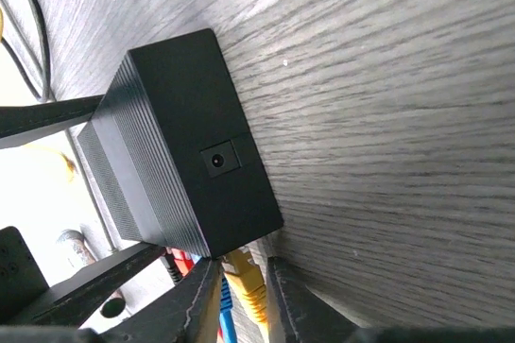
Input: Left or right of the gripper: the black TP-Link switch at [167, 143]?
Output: left
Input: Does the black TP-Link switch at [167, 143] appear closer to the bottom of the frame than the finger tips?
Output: no
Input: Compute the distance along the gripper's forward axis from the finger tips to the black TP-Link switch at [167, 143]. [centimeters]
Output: 1.0
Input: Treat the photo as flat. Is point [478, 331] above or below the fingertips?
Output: below
